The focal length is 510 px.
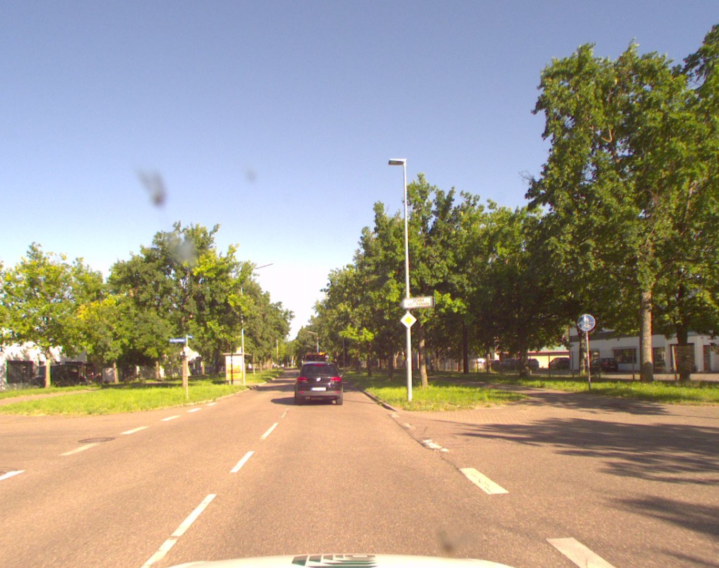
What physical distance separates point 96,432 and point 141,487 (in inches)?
283

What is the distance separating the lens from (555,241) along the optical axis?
1862 centimetres

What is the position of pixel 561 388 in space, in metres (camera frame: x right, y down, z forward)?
(8.50, 4.43, 21.82)

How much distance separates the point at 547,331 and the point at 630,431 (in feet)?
81.3

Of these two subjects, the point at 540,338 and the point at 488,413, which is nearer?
the point at 488,413

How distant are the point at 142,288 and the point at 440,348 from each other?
1635 inches

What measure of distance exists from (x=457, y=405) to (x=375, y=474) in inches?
417

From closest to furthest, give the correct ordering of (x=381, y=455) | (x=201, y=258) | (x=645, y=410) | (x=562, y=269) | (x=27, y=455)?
(x=381, y=455)
(x=27, y=455)
(x=645, y=410)
(x=562, y=269)
(x=201, y=258)

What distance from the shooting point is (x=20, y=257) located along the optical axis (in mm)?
35438

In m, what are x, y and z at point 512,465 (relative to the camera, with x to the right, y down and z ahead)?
(2.19, 2.59, 7.22)

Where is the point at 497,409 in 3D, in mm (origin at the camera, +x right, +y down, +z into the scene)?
(4240, 3853, 15673)

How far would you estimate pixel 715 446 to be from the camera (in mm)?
8813

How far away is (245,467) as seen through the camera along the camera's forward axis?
7.12 m

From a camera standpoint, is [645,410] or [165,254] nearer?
[645,410]

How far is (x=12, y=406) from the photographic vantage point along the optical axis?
768 inches

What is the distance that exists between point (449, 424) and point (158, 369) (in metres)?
51.8

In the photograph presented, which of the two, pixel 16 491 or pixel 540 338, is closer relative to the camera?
pixel 16 491

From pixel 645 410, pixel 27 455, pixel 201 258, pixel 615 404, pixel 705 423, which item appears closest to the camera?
pixel 27 455

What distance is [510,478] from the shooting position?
6.45m

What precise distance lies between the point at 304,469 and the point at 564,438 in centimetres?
564

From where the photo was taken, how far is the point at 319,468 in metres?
7.05

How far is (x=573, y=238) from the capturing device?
23.3 metres

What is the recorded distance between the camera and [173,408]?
1958 centimetres
